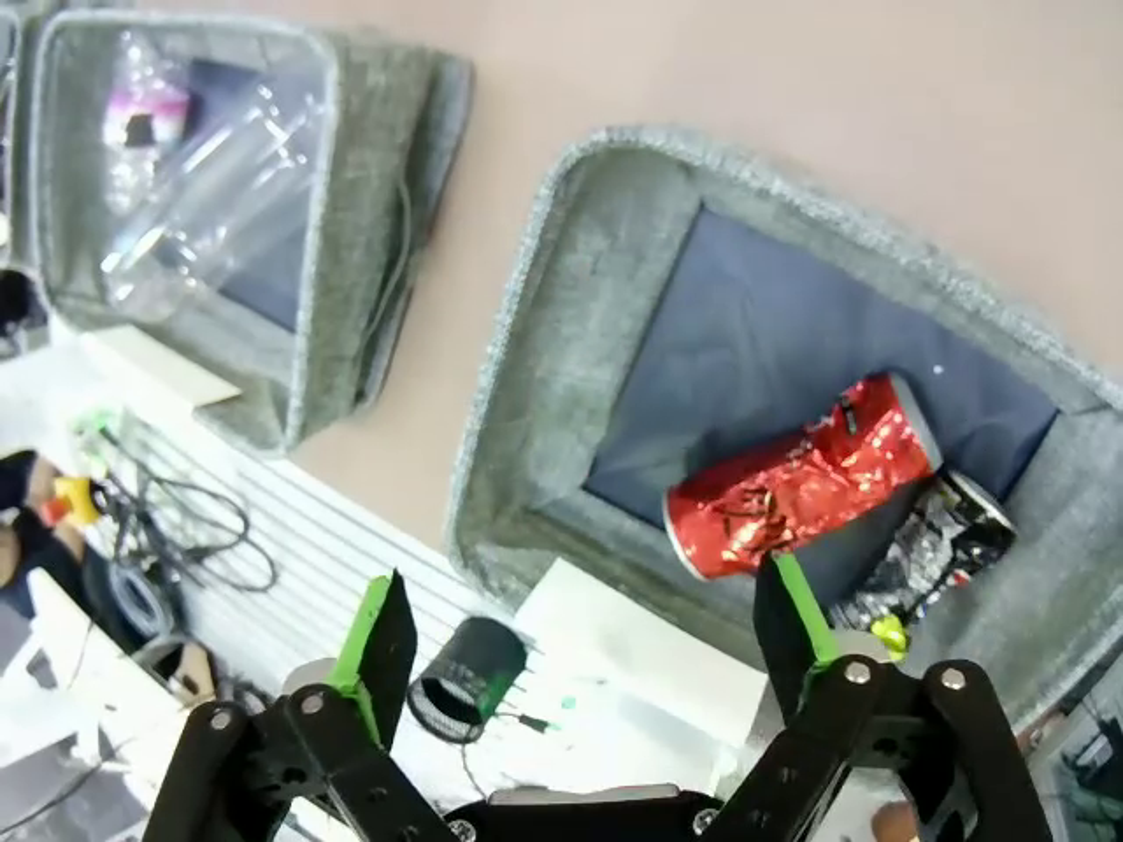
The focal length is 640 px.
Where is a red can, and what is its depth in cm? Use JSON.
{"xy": [793, 490], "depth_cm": 26.7}
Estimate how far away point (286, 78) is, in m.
0.323
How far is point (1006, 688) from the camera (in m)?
0.233
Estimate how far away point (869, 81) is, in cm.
23.8
